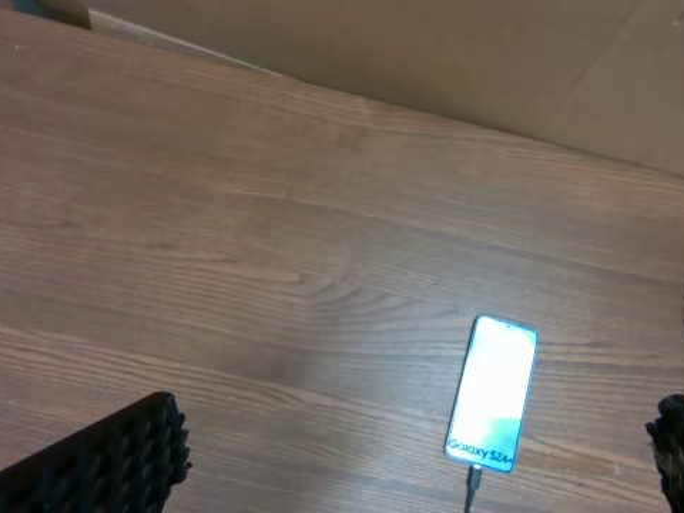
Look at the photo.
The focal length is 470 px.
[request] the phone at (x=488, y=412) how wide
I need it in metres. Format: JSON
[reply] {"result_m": 0.076}
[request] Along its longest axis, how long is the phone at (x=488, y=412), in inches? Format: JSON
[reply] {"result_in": 6.1}
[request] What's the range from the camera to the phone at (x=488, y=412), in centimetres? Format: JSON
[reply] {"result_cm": 50.3}
